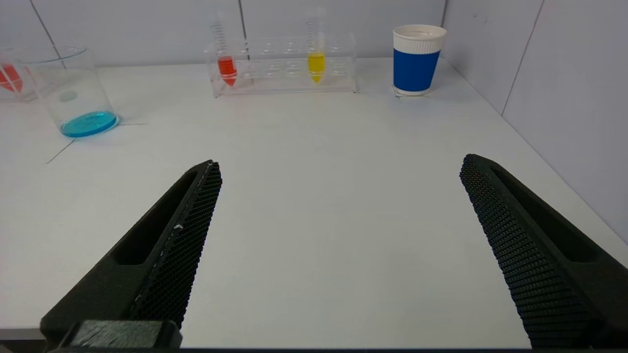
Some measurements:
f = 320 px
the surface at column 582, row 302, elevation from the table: 0.150 metres.
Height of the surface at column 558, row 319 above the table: 0.141 metres.
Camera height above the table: 0.214 metres.
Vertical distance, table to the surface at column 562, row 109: 0.059 metres.
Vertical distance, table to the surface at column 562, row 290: 0.147 metres.
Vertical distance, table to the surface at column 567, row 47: 0.112 metres.
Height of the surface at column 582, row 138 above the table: 0.047 metres.
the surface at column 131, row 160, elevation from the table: 0.000 metres.
